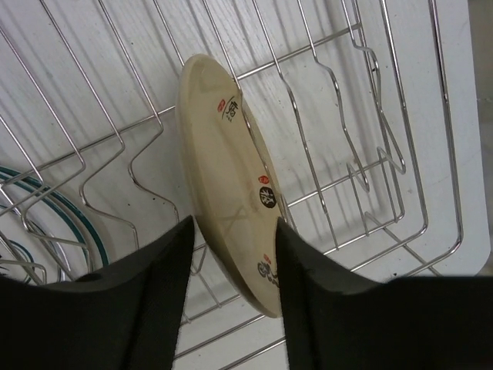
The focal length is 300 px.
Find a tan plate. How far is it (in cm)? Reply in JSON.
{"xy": [236, 211], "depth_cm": 14.4}
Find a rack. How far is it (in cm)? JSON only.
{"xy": [373, 180], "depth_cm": 28.8}
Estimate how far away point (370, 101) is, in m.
0.262
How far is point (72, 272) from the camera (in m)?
0.258
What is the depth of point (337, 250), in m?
0.306
